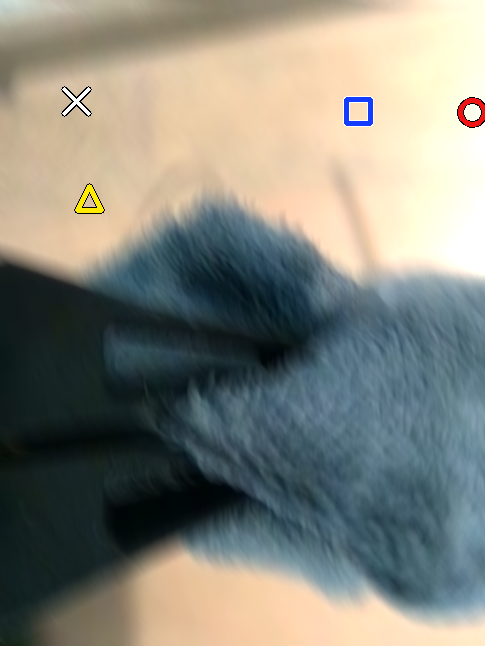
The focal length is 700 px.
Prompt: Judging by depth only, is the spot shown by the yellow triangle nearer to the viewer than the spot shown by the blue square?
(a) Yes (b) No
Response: (b) No

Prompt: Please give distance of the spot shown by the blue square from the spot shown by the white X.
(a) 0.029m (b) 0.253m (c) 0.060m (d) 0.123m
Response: (b) 0.253m

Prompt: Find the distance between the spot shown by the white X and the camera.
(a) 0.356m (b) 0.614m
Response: (b) 0.614m

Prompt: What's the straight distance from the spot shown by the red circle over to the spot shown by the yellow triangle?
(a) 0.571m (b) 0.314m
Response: (b) 0.314m

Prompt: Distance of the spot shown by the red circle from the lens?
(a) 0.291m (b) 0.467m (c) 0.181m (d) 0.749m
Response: (b) 0.467m

